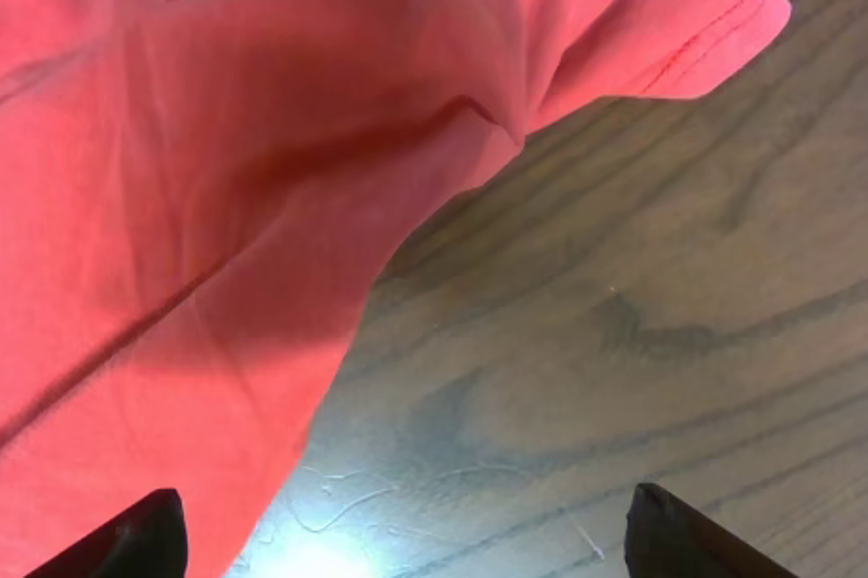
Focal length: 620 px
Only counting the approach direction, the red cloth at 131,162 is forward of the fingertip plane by 125mm.
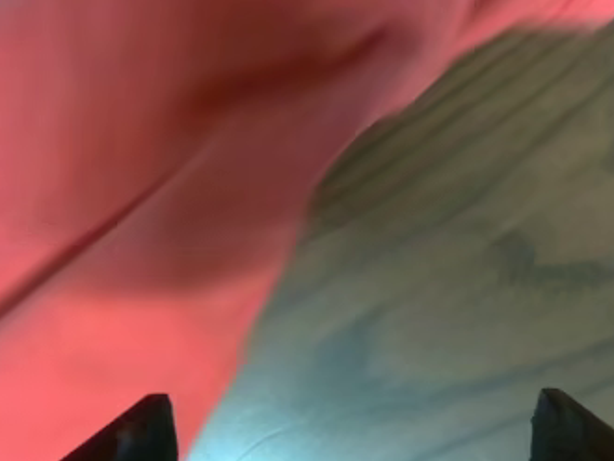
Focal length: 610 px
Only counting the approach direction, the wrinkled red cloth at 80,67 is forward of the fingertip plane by 127mm.
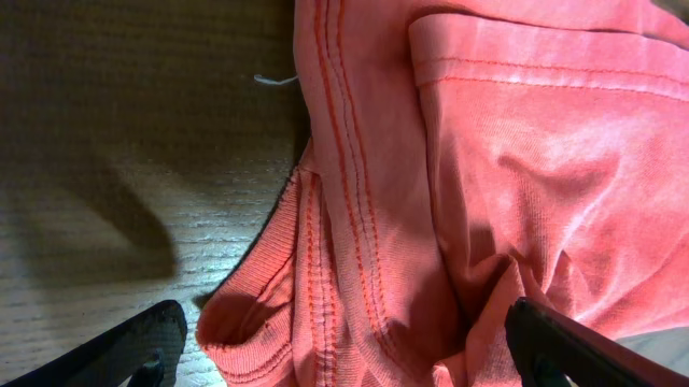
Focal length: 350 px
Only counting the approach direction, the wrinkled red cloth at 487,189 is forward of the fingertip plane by 38mm.
